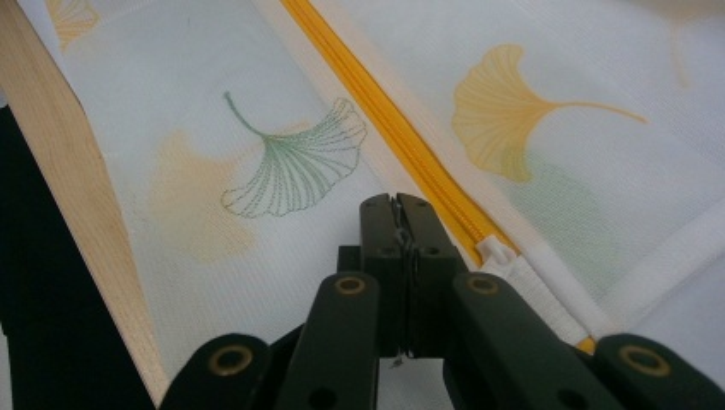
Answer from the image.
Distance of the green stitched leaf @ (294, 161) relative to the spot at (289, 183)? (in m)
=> Approximately 0.008 metres
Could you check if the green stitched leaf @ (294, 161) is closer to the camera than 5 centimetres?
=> No
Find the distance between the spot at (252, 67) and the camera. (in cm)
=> Approximately 14.0 centimetres
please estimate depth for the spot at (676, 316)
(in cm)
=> Approximately 9.7 centimetres
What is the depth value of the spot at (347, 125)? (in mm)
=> Approximately 127 millimetres
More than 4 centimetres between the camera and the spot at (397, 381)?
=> Yes
